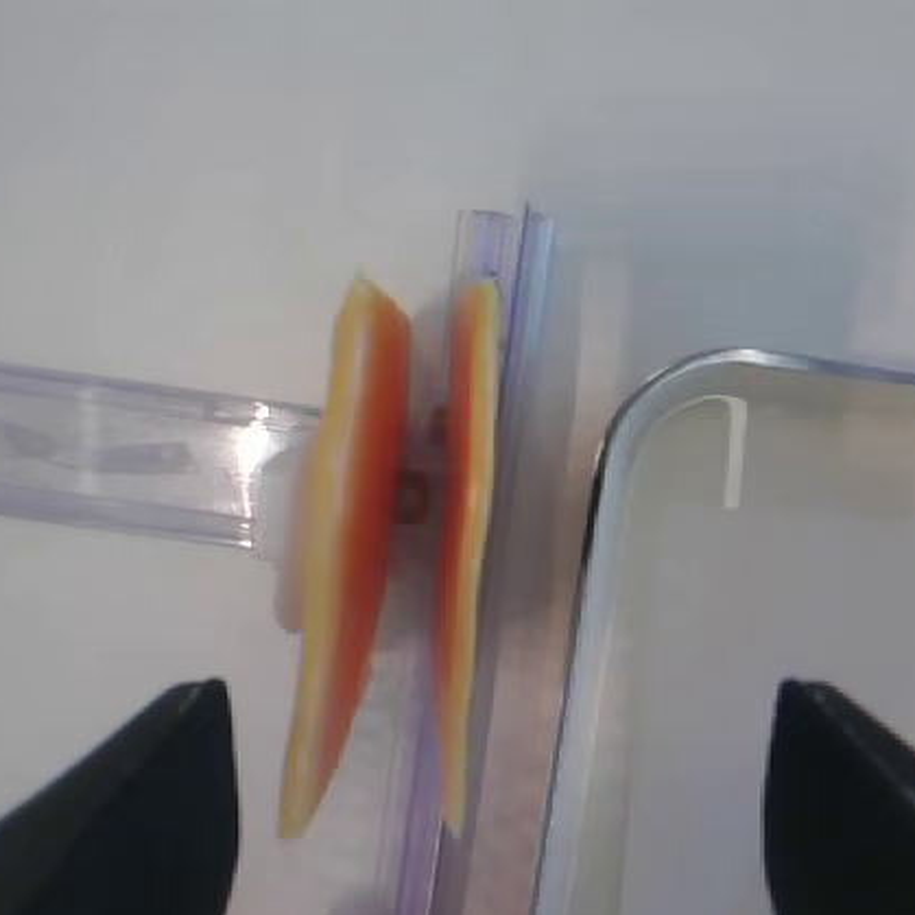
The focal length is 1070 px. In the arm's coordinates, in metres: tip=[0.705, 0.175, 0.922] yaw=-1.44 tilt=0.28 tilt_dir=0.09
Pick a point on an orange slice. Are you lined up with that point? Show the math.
Orange slice: pixel (354, 453)
Where the gripper would land: (489, 538)
Offset right in the picture ≈ -0.021 m
Offset up in the picture ≈ 0.028 m
Picture right, in the arm's axes = (cos(yaw), sin(yaw)) = (cos(-1.44), sin(-1.44)) = (0.130, -0.991)
Picture up, in the arm's axes = (-sin(yaw), cos(yaw)) = (0.991, 0.130)
Move = offset right * picture right + offset up * picture up = -0.021 * (0.130, -0.991) + 0.028 * (0.991, 0.130) = (0.025, 0.024) m
Goal = tip + move = (0.705, 0.175) + (0.025, 0.024) = (0.730, 0.199) m
Length of the move = sqrt(0.025^2 + 0.024^2) = 0.035 m
Lined up (within 0.02 m)? 0.035 >= 0.02, so no
